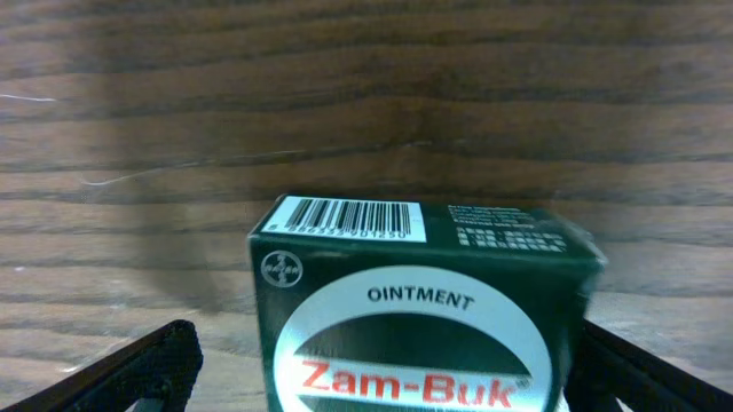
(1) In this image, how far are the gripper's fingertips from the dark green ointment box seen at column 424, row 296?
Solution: Approximately 37 mm.
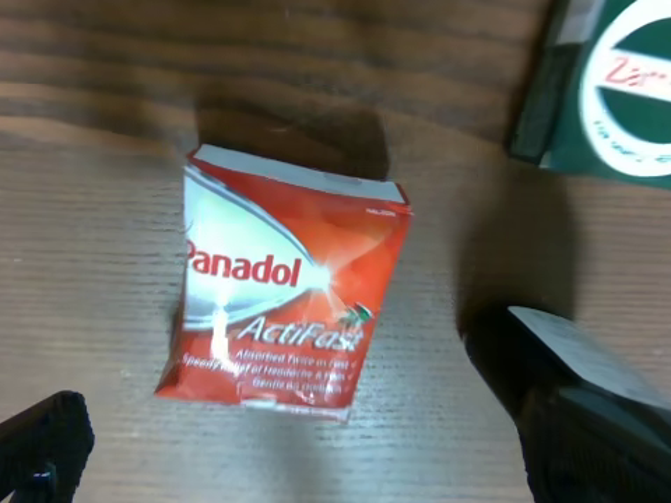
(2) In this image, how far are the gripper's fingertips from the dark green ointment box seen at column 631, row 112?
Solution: Approximately 134 mm.
